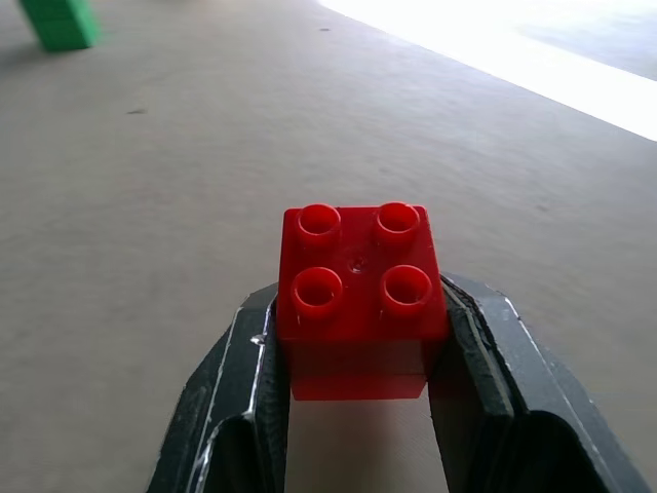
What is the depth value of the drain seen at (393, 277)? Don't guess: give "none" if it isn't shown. none
Is the point at (324, 134) nearer to the camera than the red cube seen at (358, 300), or the other way round? Don't guess: give "none" if it isn't shown. the red cube seen at (358, 300)
Report the point-to-point distance between the point at (542, 158) and the point at (369, 136). roughly 7.4 centimetres
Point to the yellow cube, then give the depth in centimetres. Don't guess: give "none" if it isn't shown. none
How far back from the lens is the point at (524, 356)? roughly 6.1 centimetres
